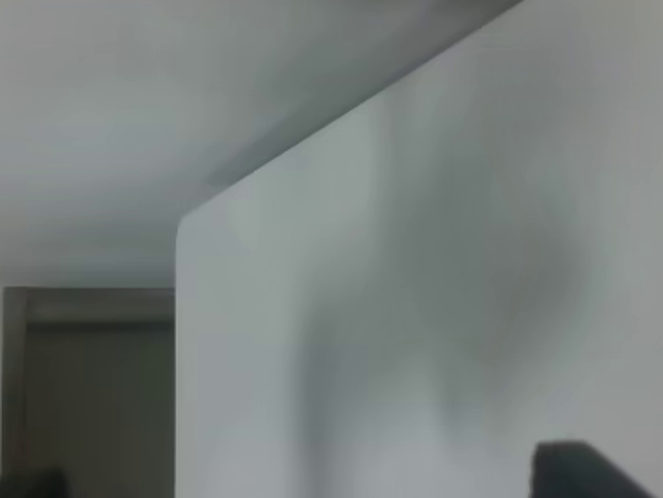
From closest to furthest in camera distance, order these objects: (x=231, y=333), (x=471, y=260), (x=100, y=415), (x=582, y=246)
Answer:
(x=582, y=246) → (x=471, y=260) → (x=231, y=333) → (x=100, y=415)

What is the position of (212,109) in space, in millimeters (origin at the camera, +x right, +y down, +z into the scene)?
(-64, -75, 576)

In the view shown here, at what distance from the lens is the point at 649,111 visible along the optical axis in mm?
298

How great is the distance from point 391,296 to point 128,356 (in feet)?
2.561

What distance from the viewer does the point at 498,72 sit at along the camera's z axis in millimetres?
377

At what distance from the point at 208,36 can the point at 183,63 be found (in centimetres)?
3.3

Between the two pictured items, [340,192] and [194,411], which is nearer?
[340,192]

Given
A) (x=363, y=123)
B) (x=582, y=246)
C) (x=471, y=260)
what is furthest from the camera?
(x=363, y=123)

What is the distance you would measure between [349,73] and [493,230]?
0.191m

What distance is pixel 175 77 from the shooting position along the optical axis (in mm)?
525

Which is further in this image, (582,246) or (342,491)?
(342,491)

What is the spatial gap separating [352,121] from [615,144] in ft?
0.711

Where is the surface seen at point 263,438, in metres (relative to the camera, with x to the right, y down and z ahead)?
(-0.040, 0.111, 0.634)

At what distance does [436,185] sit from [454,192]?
17 millimetres

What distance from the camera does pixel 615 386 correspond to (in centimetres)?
30.7

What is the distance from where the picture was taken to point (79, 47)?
0.477 metres

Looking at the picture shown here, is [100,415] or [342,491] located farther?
[100,415]

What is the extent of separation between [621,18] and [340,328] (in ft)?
0.792

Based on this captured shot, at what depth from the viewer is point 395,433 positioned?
1.471 ft

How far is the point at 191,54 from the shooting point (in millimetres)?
495

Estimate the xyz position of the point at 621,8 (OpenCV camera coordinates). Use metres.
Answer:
(0.081, -0.068, 0.312)

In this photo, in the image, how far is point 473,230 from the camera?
1.278 feet

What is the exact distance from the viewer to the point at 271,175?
644mm
